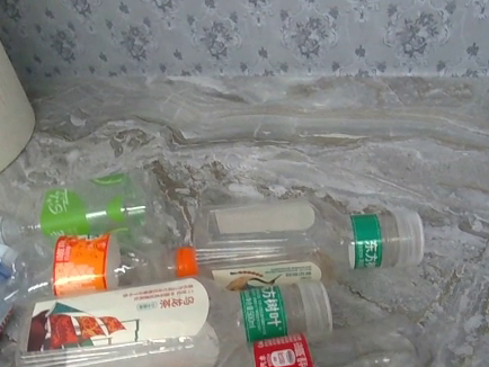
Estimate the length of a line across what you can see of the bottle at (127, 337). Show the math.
Real size ≈ 20.0 cm
Endpoints: (19, 355), (329, 305)
Size in pixels = sqrt((329 - 19)^2 + (355 - 305)^2) = 314 px
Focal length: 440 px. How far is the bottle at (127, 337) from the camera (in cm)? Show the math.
Depth = focal length * real size / size in pixels = 440 * 20.0 / 314 = 28.0 cm
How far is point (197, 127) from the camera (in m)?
0.499
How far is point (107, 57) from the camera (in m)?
0.621
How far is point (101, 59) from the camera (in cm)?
62.4
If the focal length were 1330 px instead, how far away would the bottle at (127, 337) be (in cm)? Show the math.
Depth = focal length * real size / size in pixels = 1330 * 20.0 / 314 = 84.7 cm
